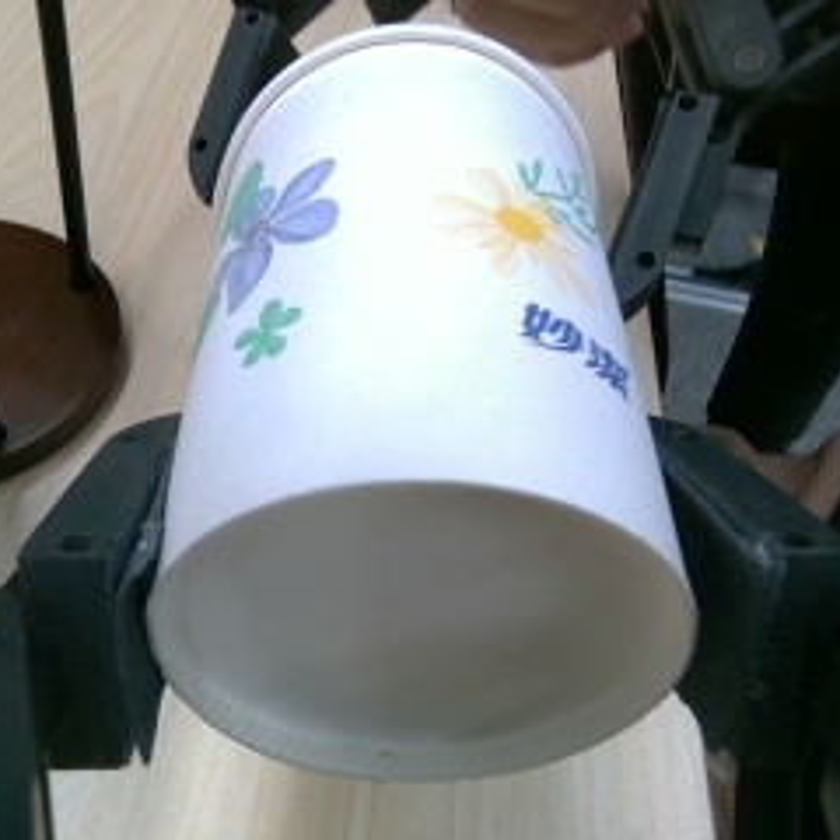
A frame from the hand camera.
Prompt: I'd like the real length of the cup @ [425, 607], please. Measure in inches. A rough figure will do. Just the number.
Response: 3

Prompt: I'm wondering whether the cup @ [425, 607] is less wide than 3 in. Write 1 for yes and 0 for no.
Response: 1

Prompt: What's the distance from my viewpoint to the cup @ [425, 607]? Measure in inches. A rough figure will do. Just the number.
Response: 3

